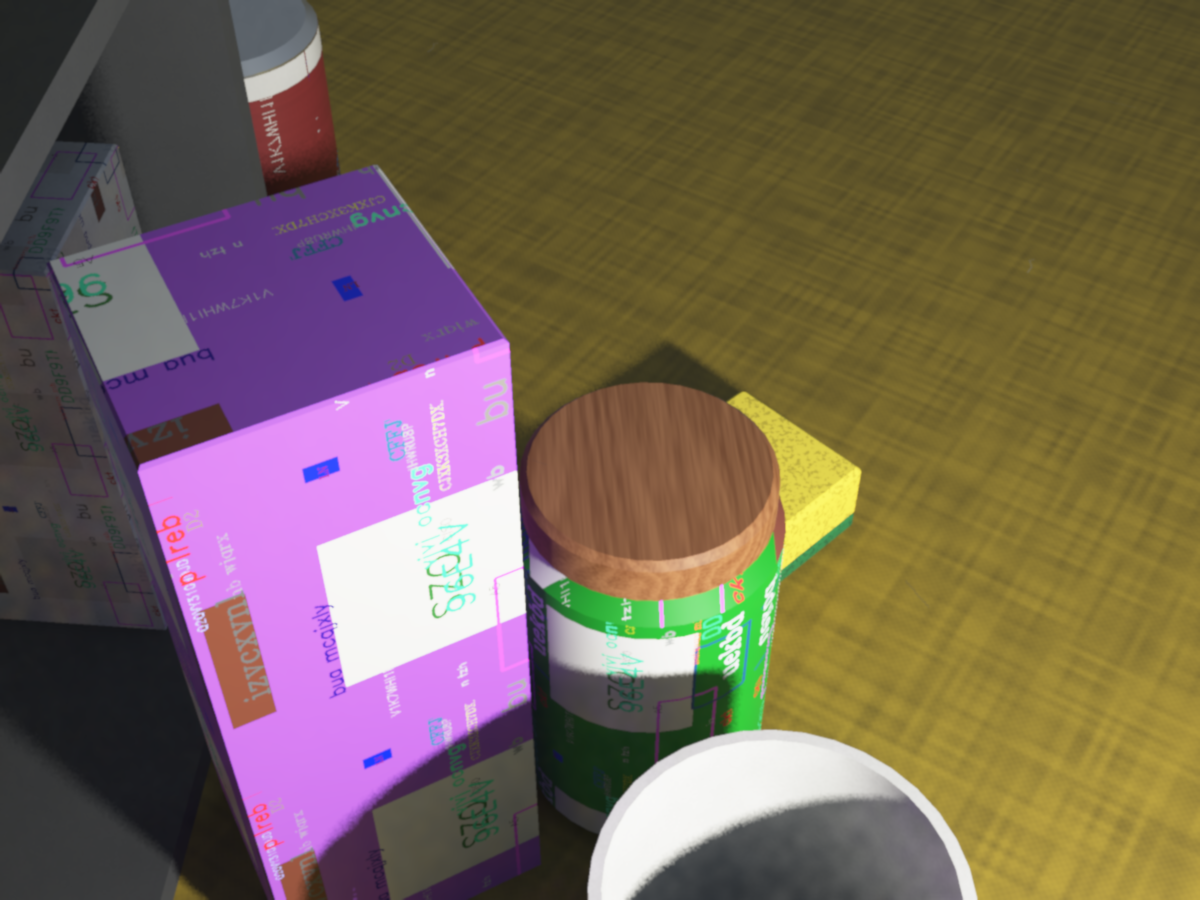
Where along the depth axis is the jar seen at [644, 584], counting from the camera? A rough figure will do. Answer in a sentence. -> It's roughly 15 inches from the lens.
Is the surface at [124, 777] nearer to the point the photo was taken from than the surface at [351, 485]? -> No
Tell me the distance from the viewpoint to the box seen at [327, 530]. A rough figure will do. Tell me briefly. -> Around 12 inches.
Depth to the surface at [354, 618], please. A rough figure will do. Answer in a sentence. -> The depth is 13 inches.
